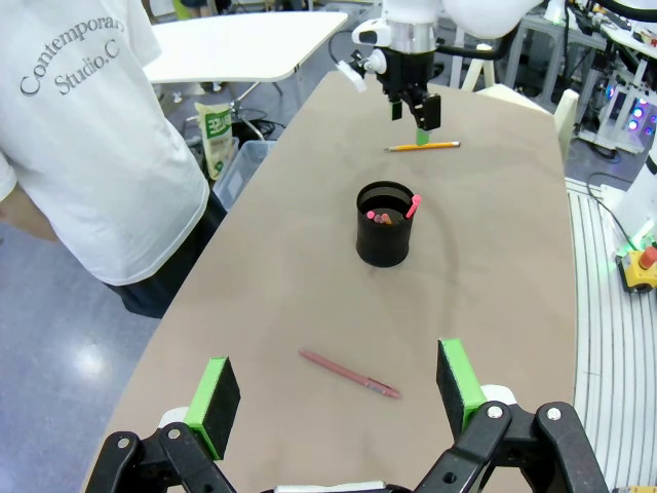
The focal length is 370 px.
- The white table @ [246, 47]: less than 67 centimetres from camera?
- No
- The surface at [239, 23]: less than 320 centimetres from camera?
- Yes
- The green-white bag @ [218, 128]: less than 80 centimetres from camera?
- No
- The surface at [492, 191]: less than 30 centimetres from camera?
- No
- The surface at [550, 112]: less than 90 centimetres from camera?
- No
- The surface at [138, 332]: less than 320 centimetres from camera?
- Yes
